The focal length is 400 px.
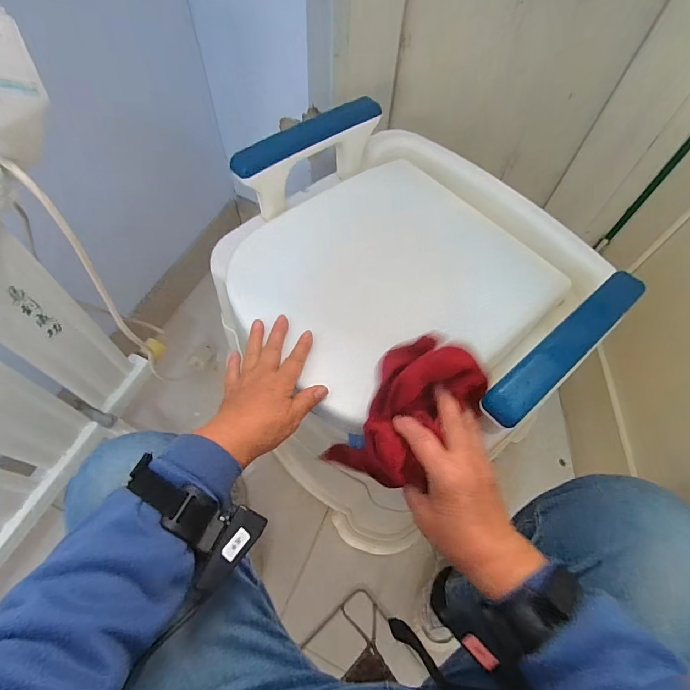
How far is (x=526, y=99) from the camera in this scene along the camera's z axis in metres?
0.690

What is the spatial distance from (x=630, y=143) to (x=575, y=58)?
16.8 cm

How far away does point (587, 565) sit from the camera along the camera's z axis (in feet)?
1.264

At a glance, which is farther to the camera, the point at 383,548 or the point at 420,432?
the point at 383,548

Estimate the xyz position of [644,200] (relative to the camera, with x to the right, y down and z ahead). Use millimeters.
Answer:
(533, -256, 707)

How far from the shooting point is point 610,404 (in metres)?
0.766

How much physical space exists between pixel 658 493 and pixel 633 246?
1.725ft

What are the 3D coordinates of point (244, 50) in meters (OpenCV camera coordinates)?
(-0.185, -0.541, 0.730)

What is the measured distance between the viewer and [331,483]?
0.740m

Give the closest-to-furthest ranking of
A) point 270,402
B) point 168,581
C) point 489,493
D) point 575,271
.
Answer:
point 168,581 → point 489,493 → point 270,402 → point 575,271

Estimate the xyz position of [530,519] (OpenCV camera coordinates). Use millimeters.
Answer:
(217, 204, 463)

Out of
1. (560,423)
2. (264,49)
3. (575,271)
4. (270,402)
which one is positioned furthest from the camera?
(560,423)

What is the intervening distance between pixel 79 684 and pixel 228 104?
0.916 metres

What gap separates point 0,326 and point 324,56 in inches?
26.71

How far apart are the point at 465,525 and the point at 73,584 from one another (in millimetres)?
285

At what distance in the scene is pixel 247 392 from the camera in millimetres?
410

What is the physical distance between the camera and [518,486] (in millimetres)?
858

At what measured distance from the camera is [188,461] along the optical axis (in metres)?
0.329

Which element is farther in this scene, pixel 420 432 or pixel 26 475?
pixel 26 475

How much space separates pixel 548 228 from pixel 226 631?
63.5cm

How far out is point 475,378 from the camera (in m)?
0.388

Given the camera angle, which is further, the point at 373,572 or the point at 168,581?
the point at 373,572

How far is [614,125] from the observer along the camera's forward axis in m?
0.654
